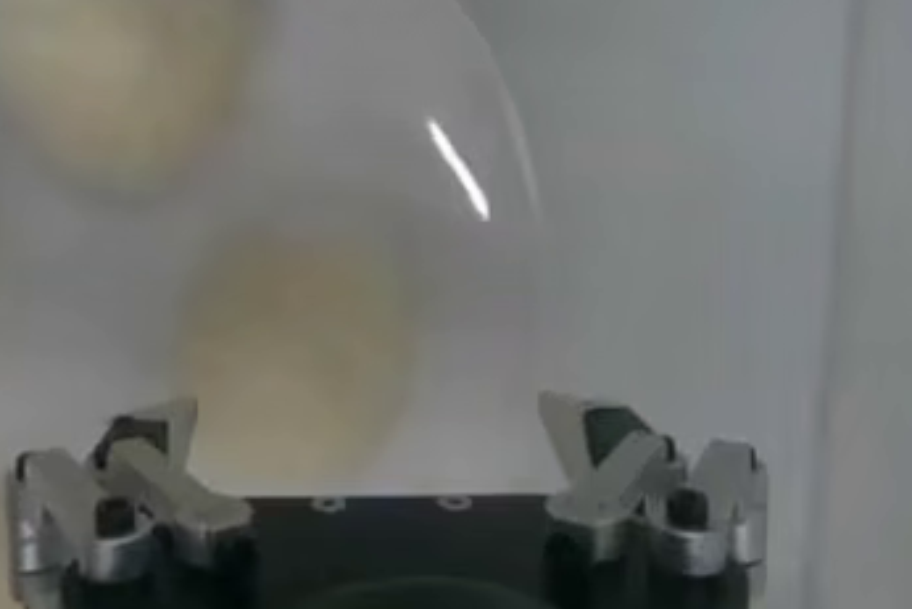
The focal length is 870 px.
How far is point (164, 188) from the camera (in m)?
0.27
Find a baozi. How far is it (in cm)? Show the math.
Position in the image: (293, 344)
Opposite edges: (177, 357), (415, 357)
Span in the image = 415 - 177 = 238 px
Real span ≈ 8.2 cm
Depth = focal length * real span / span in the image = 870 * 8.2 / 238 = 30.0 cm
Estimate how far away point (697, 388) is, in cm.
36.7
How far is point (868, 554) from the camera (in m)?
0.38
